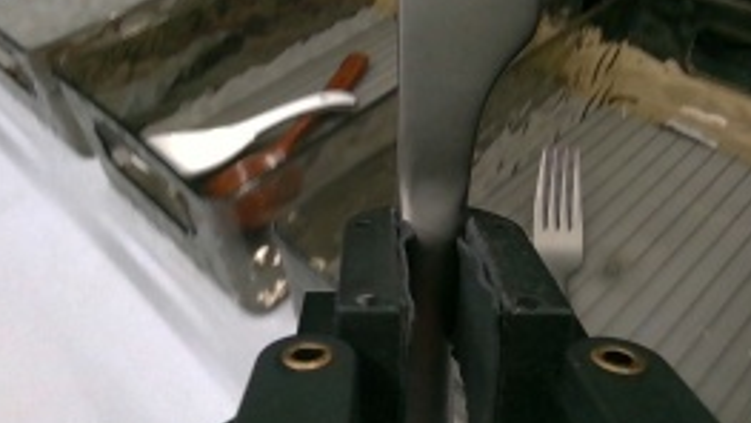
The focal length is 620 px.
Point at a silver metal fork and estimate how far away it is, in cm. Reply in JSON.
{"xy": [558, 212], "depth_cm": 31.0}
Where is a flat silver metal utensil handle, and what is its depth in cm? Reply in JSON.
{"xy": [466, 55], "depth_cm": 8.6}
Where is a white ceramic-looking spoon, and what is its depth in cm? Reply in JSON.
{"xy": [224, 132], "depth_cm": 36.3}
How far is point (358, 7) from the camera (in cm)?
44.7
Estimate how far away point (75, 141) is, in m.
0.376
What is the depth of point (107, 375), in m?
0.272
